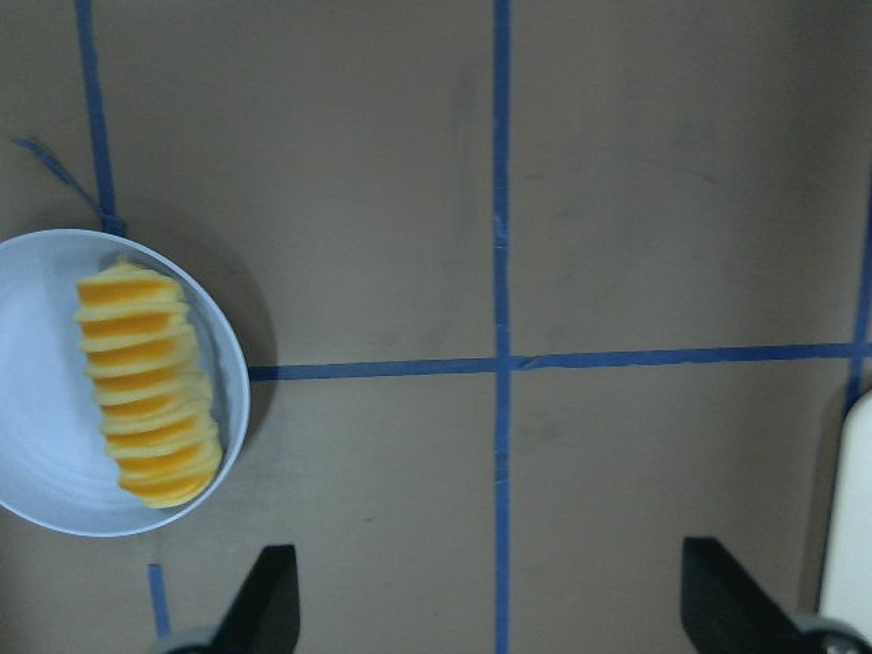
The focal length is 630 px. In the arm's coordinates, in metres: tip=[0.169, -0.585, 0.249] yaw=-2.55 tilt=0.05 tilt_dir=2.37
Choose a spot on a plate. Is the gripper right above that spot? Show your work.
Plate: at (59, 477)
Going straight down, the gripper lands at: (453, 350)
Offset right in the image: about -0.269 m
Offset up in the image: about -0.081 m
Image right, in the arm's axes = (cos(yaw), sin(yaw)) = (cos(-2.55), sin(-2.55)) = (-0.830, -0.558)
Image up, in the arm's axes = (-sin(yaw), cos(yaw)) = (0.558, -0.830)
Move = offset right * image right + offset up * image up = -0.269 * (-0.830, -0.558) + (-0.081) * (0.558, -0.830) = (0.178, 0.217) m
New position = tip + move = (0.169, -0.585) + (0.178, 0.217) = (0.347, -0.368) m
Distance to move = sqrt(0.178^2 + 0.217^2) = 0.281 m
Lined up (within 0.02 m)? 0.281 >= 0.02, so no
